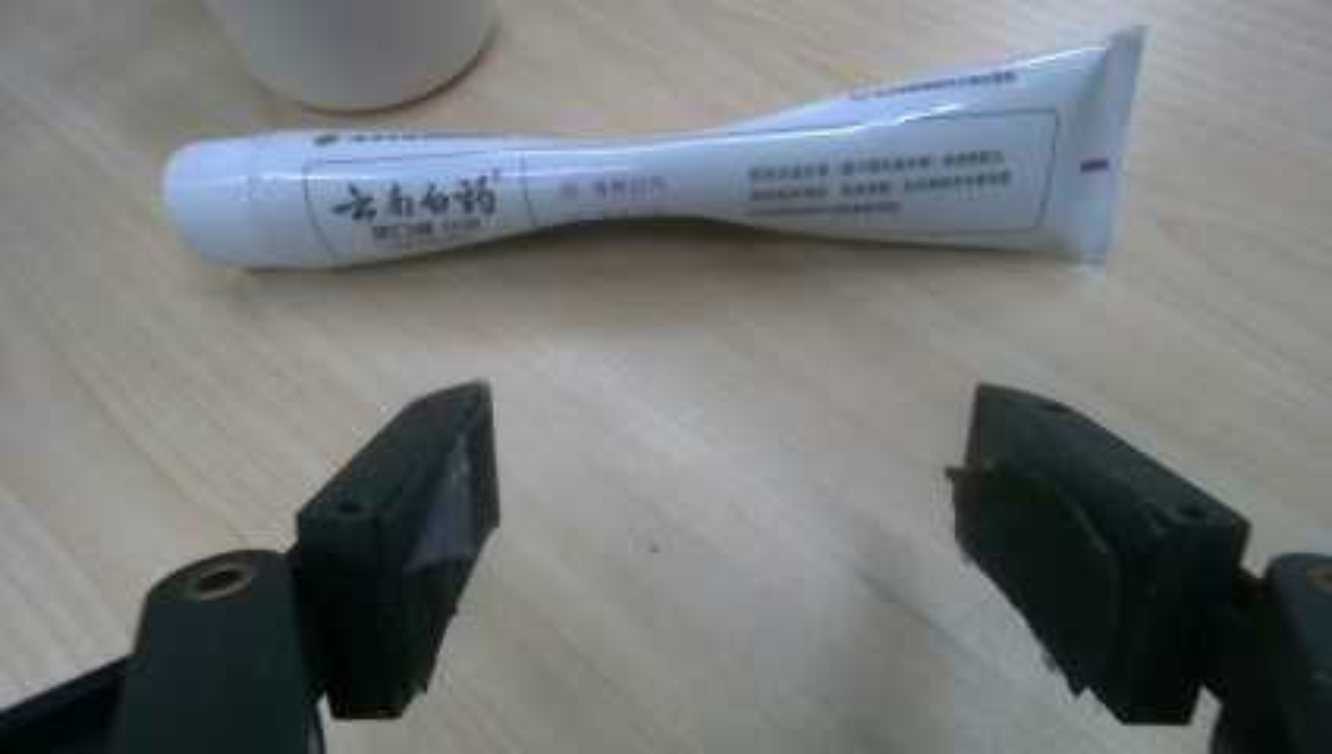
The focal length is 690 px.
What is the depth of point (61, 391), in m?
0.145
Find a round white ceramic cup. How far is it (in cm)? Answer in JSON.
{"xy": [340, 54], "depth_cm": 16.7}
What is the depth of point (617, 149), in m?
0.130
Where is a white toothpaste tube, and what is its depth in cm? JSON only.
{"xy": [969, 155], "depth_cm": 13.3}
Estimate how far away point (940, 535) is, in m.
0.125
